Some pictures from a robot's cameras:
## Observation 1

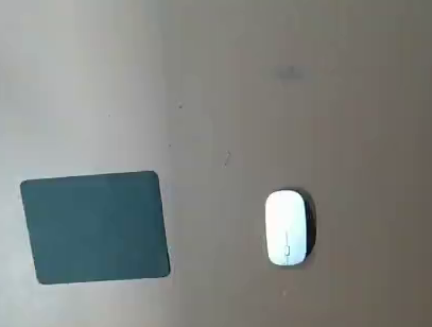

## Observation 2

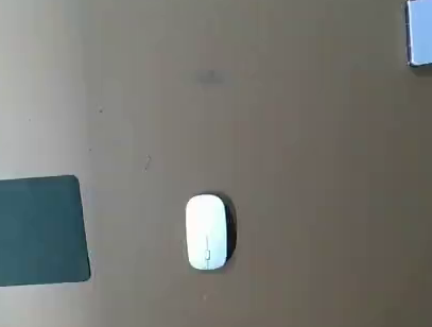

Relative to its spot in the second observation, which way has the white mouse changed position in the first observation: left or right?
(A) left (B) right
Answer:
(B) right
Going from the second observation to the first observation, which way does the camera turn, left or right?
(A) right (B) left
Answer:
(B) left
